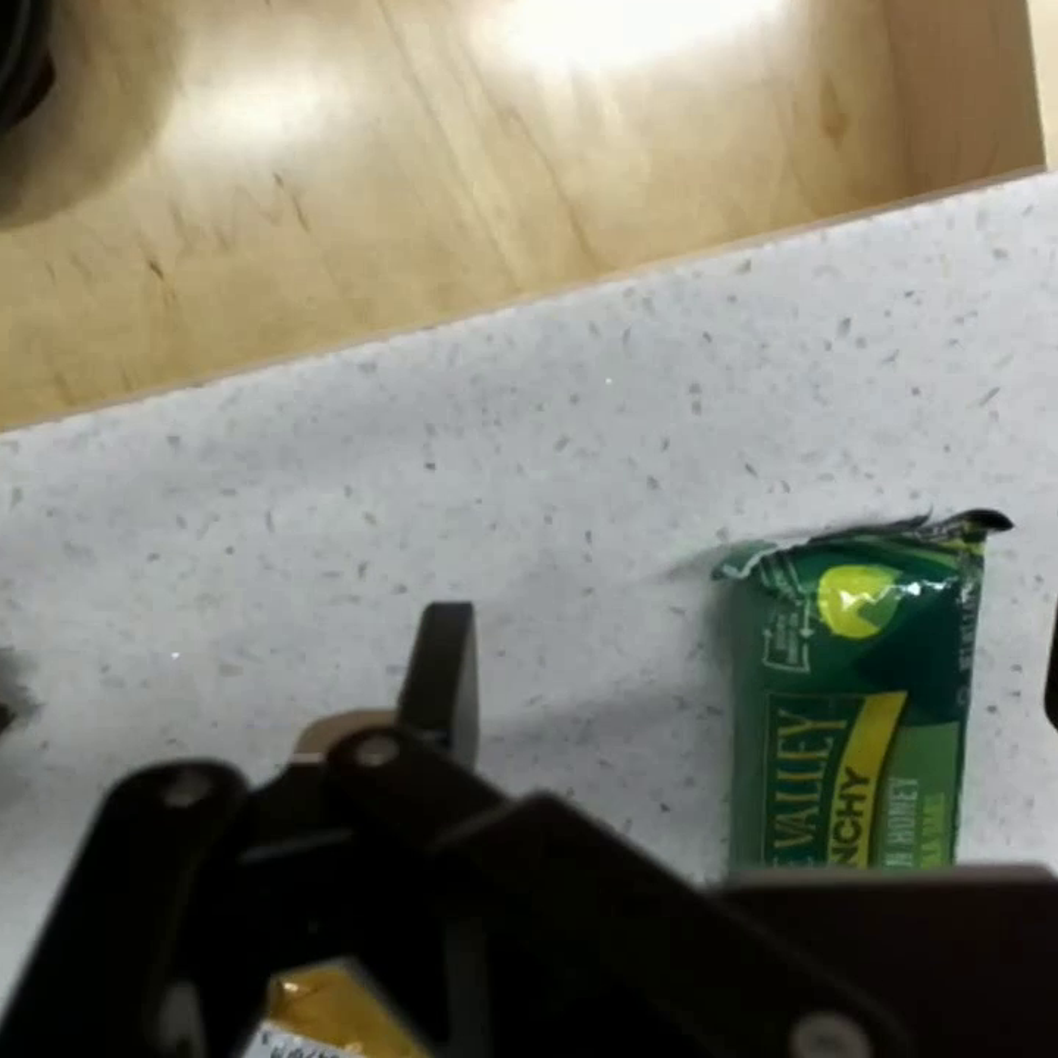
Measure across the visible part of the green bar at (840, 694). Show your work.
Actual size ≈ 4.3 cm
Endpoints: (730, 700), (972, 687)
Size in pixels = √((972 - 730)² + (700 - 687)²) = 242 px
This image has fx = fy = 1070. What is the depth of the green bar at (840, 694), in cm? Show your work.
Distance from the camera = focal length × actual size / size in pixels = 1070 × 4.3 / 242 = 19.0 cm
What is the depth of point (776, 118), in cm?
33.4
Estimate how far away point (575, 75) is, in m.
0.329
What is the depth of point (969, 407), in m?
0.202
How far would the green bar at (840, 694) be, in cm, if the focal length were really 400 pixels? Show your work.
Distance from the camera = focal length × actual size / size in pixels = 400 × 4.3 / 242 = 7.1 cm
